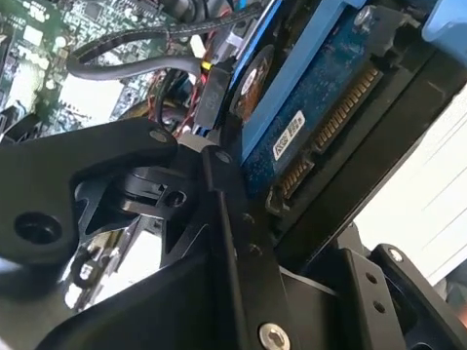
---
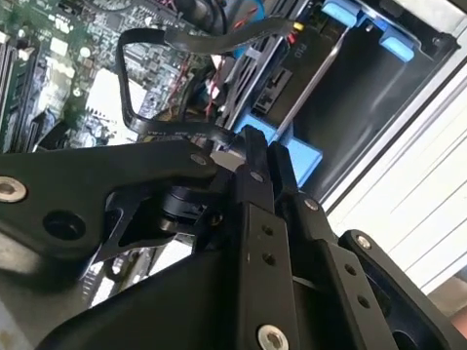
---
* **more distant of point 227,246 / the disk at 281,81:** disk at 281,81
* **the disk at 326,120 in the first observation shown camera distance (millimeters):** 98
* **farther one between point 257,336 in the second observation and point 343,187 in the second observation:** point 343,187 in the second observation
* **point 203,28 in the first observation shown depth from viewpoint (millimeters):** 197
